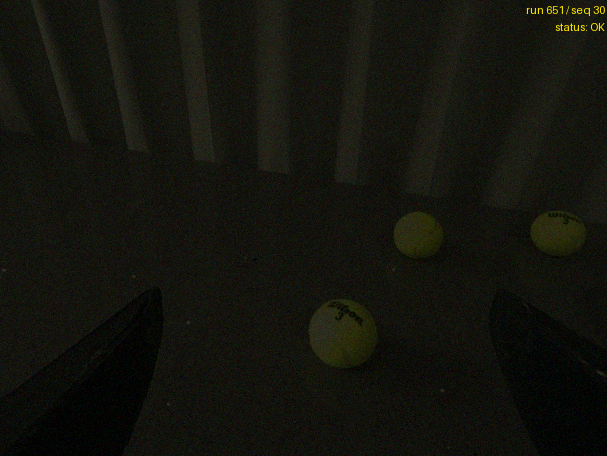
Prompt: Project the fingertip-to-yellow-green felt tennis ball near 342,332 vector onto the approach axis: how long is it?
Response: 20 cm

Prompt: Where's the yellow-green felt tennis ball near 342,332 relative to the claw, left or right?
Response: right

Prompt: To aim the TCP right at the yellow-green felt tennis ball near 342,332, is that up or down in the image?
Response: down

